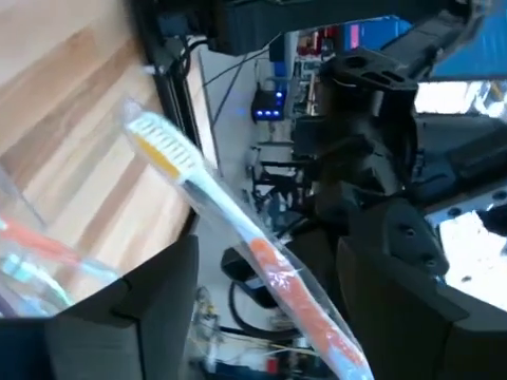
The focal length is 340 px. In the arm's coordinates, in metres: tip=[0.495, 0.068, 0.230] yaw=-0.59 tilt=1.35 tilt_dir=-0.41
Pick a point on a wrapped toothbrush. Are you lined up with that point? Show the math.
Wrapped toothbrush: at (226, 227)
Where the gripper would land if lowered vertically: left of the picture
Offset right in the picture: about 0.019 m
Offset up in the picture: about 0.001 m
Picture right, in the arm's axes = (cos(yaw), sin(yaw)) = (cos(-0.59), sin(-0.59)) = (0.831, -0.556)
Picture up, in the arm's axes = (-sin(yaw), cos(yaw)) = (0.556, 0.831)
Move = offset right * picture right + offset up * picture up = 0.019 * (0.831, -0.556) + 0.001 * (0.556, 0.831) = (0.016, -0.010) m
Target = tip + move = (0.495, 0.068) + (0.016, -0.010) = (0.511, 0.058) m
Distance to move = sqrt(0.016^2 + (-0.010)^2) = 0.019 m
Lined up (within 0.02 m)? 0.019 < 0.02, so yes
